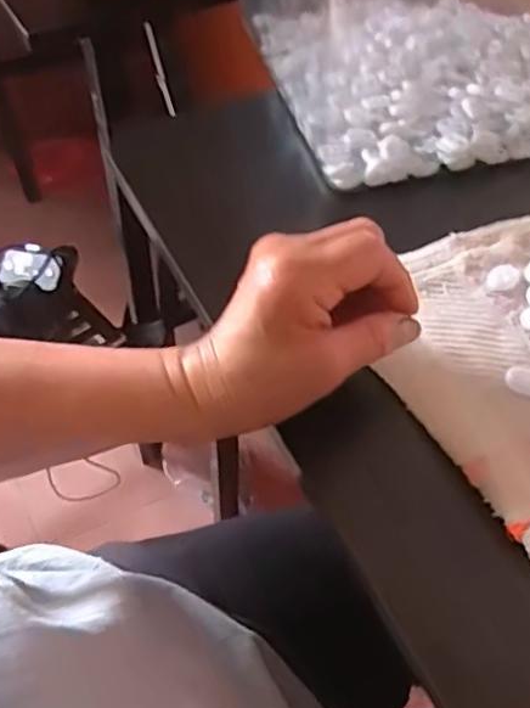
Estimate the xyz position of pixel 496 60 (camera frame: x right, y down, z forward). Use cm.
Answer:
(18.1, -22.6, 55.3)

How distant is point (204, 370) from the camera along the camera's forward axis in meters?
0.33

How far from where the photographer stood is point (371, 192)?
1.579ft

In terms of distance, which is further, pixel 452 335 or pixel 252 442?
pixel 252 442

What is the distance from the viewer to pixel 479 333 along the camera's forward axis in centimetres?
39.5

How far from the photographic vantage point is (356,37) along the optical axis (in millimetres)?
548

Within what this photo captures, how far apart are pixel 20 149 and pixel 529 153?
4.474 feet

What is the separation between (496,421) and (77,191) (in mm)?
1479

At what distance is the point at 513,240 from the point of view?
1.445 ft

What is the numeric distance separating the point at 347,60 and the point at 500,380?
0.958 ft

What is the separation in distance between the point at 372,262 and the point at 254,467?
84.8cm

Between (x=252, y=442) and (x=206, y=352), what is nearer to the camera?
(x=206, y=352)

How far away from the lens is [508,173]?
19.63 inches

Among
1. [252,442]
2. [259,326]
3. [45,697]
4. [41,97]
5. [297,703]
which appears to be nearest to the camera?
[45,697]

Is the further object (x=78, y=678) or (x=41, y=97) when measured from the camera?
(x=41, y=97)

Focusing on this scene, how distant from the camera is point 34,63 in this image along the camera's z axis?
1.42 metres

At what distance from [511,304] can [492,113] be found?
0.17 metres

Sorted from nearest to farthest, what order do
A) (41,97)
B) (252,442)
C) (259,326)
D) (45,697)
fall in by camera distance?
(45,697) < (259,326) < (252,442) < (41,97)

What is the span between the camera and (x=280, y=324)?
306 mm

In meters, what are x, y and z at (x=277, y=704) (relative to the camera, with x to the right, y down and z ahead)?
(0.007, 0.179, 0.341)

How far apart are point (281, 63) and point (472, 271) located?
0.26 meters

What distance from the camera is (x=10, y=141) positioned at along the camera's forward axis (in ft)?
5.22

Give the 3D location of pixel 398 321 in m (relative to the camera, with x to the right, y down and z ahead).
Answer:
(0.067, -0.015, 0.347)
